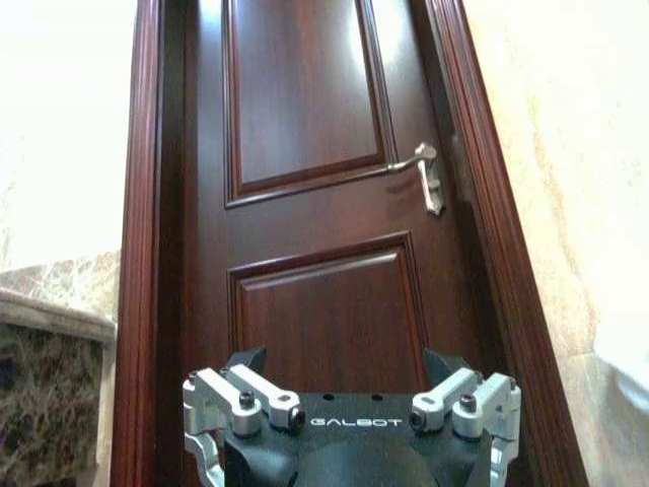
(1) Is point (x=440, y=174) out past 200 centimetres from the camera?
a) Yes b) No
Solution: b
(2) Need to know how much deeper point (x=377, y=177) is than point (x=107, y=413).
a) 18.8 centimetres b) 36.5 centimetres
Solution: a
(3) From where this photo was taken, how far away is point (x=46, y=381)?
a) 52.3 centimetres b) 14.4 centimetres c) 27.5 centimetres
Solution: a
(4) What's the range from the camera to point (x=193, y=342)?
a) 75.2 centimetres b) 110.5 centimetres
Solution: a
(5) 40 centimetres: is point (x=426, y=167) farther than that from the camera?
a) No b) Yes
Solution: b
(6) Checking: how far is point (x=428, y=341) from my camera right now?
a) 19.9 centimetres b) 10.6 centimetres c) 70.2 centimetres d) 37.4 centimetres
Solution: c
